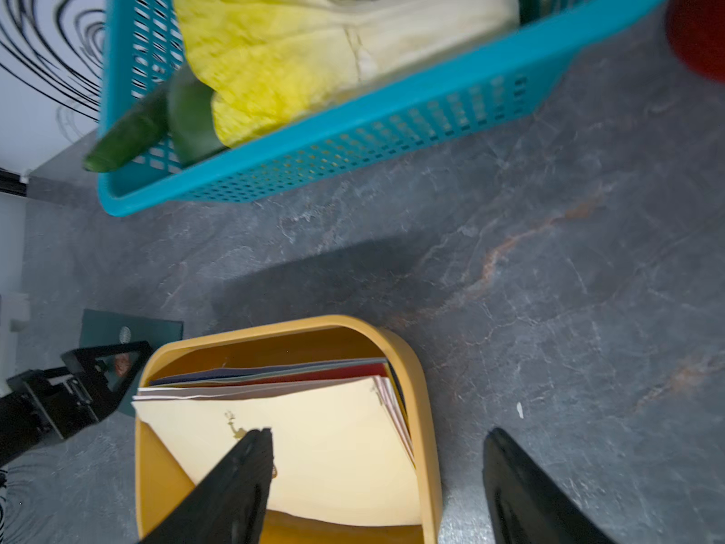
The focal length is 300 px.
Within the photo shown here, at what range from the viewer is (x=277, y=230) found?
0.30 metres

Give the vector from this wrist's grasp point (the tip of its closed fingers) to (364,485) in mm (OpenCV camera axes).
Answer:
(-3, 76, 98)

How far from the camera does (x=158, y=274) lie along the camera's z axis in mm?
380

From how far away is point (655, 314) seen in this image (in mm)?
162

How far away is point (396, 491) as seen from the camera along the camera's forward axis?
0.615 ft

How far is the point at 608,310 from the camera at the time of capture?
17.2 cm

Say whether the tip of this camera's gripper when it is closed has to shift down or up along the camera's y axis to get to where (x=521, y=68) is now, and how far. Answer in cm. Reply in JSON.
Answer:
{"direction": "up", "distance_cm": 12.2}

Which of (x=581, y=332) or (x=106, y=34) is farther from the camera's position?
(x=106, y=34)

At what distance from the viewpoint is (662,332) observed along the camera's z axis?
6.30 inches

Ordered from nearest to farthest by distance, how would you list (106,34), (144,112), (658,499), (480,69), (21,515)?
(480,69), (658,499), (144,112), (106,34), (21,515)

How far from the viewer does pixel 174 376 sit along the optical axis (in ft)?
0.82

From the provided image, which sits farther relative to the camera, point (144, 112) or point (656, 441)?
point (144, 112)

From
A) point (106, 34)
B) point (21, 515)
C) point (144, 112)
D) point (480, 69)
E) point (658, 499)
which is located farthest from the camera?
point (21, 515)

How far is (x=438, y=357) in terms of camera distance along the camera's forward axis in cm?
21.6

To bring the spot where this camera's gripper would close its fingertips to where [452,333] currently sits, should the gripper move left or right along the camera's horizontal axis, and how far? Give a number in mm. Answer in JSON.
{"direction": "right", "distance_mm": 59}

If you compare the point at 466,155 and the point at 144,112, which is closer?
the point at 466,155

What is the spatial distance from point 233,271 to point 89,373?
0.15m

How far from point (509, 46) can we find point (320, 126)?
85 mm

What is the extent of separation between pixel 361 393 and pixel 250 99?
0.17 meters

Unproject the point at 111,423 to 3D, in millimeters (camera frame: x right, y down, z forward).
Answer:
(-313, 177, 397)

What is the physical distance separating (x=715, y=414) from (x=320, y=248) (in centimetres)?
26.6

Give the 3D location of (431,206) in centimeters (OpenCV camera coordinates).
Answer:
(5.3, -4.7, 22.8)

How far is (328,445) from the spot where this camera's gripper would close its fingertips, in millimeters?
106

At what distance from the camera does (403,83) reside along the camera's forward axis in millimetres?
129

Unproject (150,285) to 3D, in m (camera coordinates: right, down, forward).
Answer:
(-0.258, 0.015, 0.385)

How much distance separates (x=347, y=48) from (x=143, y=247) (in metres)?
0.36

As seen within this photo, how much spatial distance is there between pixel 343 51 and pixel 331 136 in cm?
6.0
